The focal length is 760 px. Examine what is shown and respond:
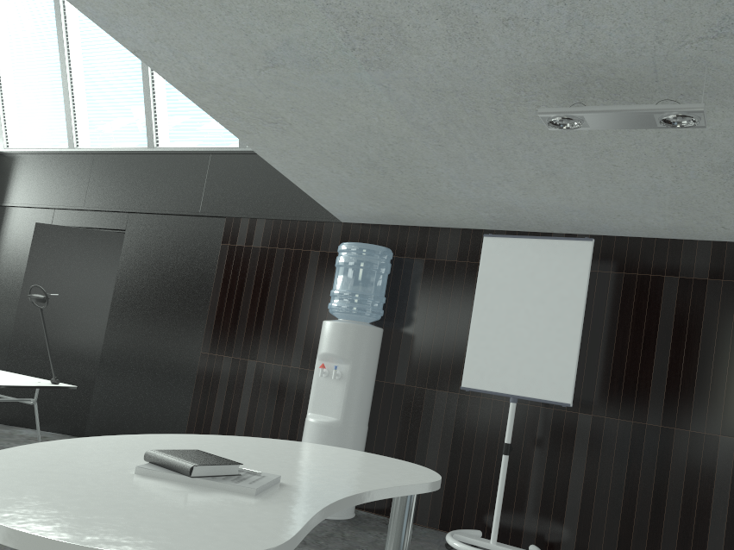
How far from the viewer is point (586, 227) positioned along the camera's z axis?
4.73m

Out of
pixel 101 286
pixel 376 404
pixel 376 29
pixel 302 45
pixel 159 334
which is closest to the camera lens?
pixel 376 29

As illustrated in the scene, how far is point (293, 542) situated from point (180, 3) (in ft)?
8.03

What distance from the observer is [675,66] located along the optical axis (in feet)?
9.53

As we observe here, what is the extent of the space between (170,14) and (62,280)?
407cm

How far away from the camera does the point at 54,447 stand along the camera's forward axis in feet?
6.39

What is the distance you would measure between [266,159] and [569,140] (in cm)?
189

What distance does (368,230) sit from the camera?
18.2 ft

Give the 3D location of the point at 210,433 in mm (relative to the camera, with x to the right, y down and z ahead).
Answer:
(-1211, 1220, 5851)

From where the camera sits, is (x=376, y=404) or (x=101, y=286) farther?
(x=101, y=286)

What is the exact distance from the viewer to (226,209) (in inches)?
242

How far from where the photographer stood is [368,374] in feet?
16.3

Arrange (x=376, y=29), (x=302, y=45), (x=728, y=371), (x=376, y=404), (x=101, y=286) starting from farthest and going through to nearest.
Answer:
(x=101, y=286), (x=376, y=404), (x=728, y=371), (x=302, y=45), (x=376, y=29)

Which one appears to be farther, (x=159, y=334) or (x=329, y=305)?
(x=159, y=334)

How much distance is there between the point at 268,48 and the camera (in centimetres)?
337

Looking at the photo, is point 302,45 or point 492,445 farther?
point 492,445

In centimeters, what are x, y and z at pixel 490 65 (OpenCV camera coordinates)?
(50, -85, 315)

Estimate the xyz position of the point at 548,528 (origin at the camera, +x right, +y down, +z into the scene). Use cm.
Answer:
(110, 154, 469)

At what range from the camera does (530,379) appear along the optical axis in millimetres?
4443

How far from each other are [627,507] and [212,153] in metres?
4.07

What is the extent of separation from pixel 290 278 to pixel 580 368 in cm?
221

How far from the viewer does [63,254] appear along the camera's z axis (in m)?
6.71

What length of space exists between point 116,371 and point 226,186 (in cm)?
183
